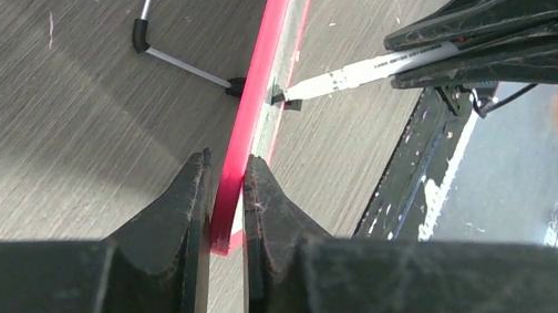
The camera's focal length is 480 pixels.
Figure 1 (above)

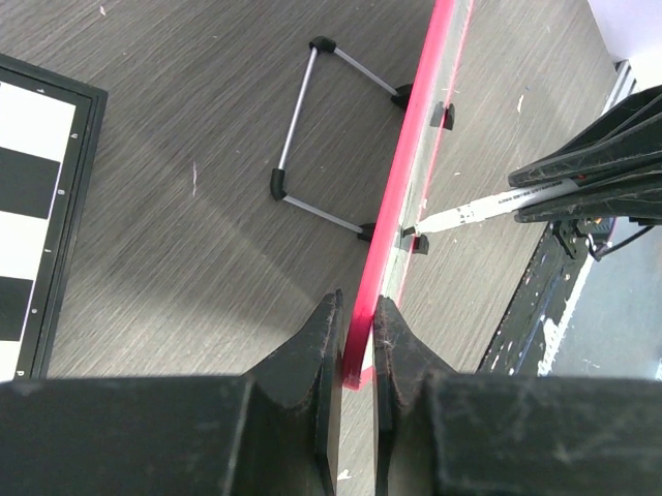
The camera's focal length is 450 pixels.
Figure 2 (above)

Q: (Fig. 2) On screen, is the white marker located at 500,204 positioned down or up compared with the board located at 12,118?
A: down
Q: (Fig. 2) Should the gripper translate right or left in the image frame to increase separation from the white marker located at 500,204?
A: left
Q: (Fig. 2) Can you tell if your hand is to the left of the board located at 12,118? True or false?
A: false
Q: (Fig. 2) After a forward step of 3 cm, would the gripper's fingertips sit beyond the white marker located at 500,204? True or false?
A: false
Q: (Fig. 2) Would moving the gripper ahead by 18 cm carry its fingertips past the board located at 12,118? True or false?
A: true
